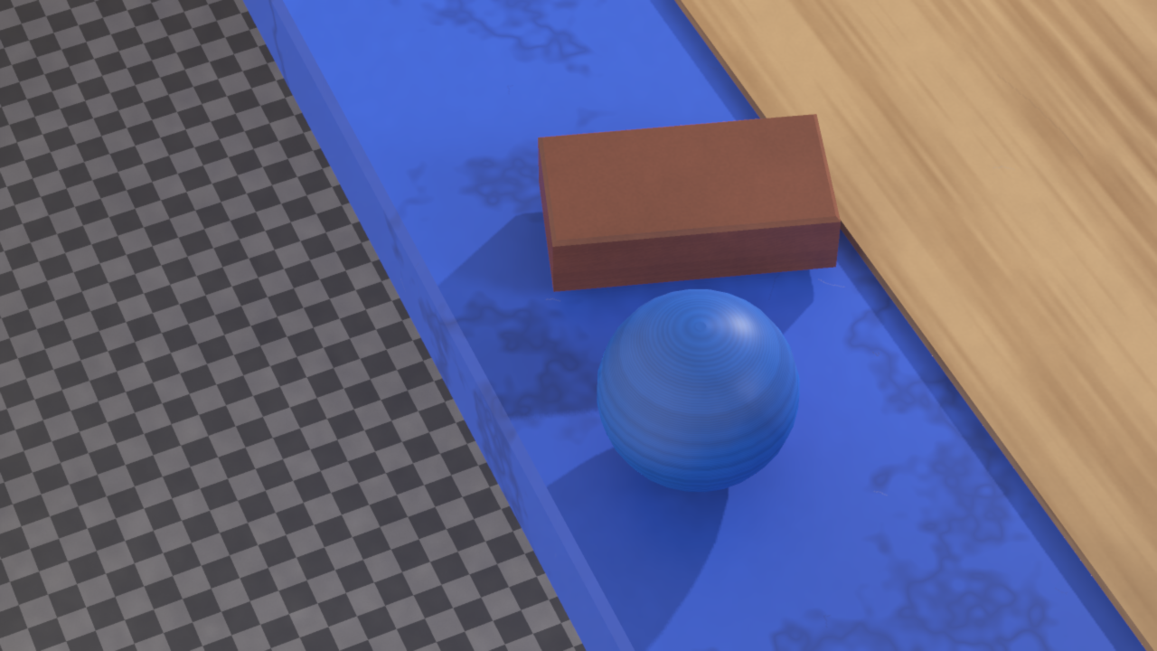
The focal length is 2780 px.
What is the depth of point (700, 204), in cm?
57.8
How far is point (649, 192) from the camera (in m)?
0.580
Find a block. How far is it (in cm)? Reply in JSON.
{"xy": [687, 202], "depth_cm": 57.8}
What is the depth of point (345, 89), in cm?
62.6
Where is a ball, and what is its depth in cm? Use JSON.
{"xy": [698, 390], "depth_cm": 52.7}
